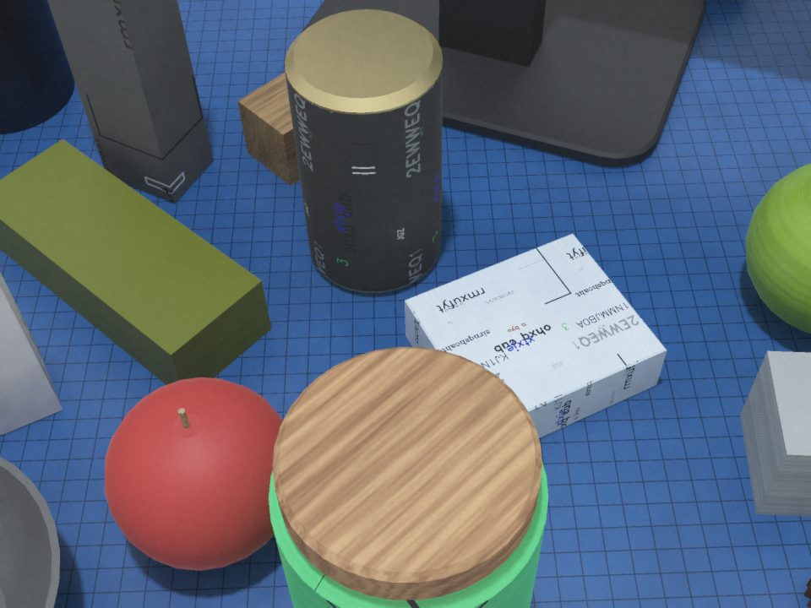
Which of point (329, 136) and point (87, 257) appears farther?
point (87, 257)

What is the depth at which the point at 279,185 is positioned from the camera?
1.838 feet

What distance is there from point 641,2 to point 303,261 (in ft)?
0.901

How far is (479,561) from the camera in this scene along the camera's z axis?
268 millimetres

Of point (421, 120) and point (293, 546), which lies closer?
point (293, 546)

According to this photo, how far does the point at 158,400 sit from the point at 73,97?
0.914 ft

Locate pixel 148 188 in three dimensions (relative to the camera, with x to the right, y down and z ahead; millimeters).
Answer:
(-136, -61, 555)

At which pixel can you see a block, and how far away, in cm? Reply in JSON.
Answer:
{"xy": [129, 266], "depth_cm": 47.9}

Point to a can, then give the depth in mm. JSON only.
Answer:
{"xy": [368, 146], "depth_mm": 433}

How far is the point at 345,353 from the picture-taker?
0.491 m

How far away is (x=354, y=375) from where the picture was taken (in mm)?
303

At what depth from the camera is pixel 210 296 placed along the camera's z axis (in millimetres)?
467

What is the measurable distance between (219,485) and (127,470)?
35mm

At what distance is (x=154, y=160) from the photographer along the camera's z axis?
53.2 cm

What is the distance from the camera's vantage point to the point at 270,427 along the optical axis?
1.314 feet

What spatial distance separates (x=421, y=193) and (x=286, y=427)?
19.9 centimetres

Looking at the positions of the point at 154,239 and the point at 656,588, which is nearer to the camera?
the point at 656,588

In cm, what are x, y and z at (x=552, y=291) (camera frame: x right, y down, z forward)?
(6.6, -0.6, 47.5)

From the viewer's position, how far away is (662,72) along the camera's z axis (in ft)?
1.956
